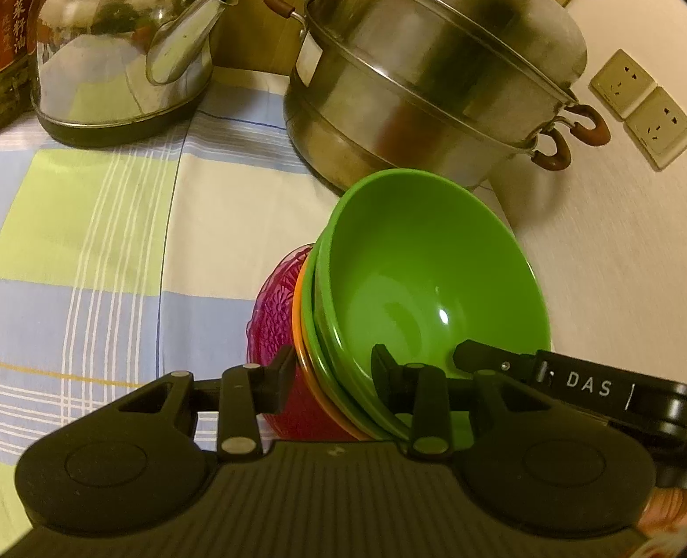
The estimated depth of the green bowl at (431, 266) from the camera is 8 in.
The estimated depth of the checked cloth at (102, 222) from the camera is 9 in.
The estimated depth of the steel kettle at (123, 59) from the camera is 8 in.
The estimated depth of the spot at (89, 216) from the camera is 9 in.
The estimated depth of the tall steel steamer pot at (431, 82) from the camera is 9 in.
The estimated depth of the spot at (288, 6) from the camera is 9 in.
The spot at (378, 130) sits 10 in from the camera.
